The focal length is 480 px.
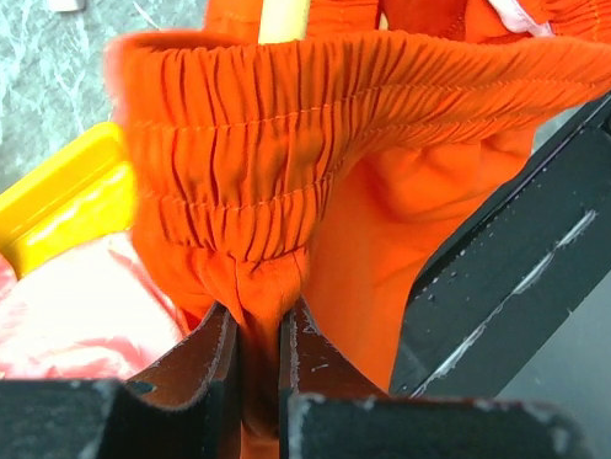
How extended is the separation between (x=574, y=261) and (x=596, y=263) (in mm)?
22

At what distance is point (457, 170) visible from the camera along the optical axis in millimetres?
174

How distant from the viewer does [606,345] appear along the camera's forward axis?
0.466 meters

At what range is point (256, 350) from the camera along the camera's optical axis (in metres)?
0.095

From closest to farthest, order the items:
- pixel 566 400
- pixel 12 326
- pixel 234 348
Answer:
1. pixel 234 348
2. pixel 12 326
3. pixel 566 400

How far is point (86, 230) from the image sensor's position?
0.449m

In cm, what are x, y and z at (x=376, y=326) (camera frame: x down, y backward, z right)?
(4.0, -20.0, 2.9)

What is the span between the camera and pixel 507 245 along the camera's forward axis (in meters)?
0.476

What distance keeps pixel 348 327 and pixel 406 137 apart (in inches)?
3.19

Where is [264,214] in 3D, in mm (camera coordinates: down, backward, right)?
(-3, -107, -9)

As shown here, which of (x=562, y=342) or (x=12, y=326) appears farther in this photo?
(x=562, y=342)

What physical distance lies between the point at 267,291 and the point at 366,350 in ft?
0.324

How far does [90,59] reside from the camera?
481mm

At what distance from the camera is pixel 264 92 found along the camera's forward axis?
96 mm

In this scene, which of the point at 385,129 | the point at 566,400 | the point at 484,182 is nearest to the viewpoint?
the point at 385,129

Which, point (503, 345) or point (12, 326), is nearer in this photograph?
point (12, 326)

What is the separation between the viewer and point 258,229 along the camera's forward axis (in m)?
0.109

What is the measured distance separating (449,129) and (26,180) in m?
0.376

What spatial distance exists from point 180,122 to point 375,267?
11.1 centimetres

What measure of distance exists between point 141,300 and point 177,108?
0.355 m

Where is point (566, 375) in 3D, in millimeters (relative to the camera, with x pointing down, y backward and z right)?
(139, -458, 247)

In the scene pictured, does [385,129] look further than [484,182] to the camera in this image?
No

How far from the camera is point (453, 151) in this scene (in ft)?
0.543
